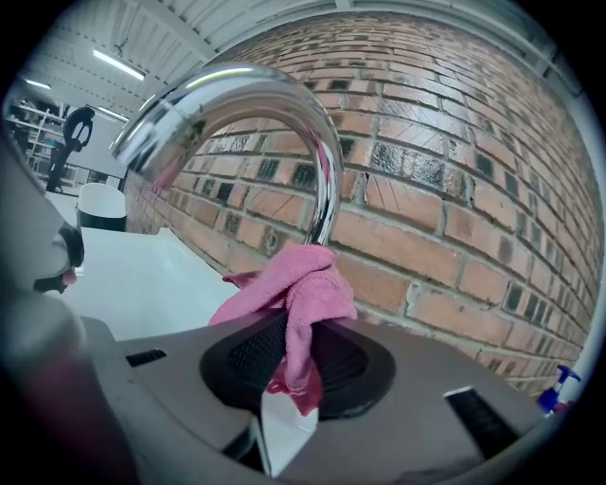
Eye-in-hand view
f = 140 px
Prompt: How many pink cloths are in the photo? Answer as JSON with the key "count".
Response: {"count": 1}

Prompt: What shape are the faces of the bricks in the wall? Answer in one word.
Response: Rectangular

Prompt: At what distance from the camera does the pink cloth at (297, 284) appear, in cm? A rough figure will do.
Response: About 10 centimeters.

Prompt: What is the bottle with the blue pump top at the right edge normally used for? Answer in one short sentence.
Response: It is used to dispense a liquid, such as soap, by pressing the pump.

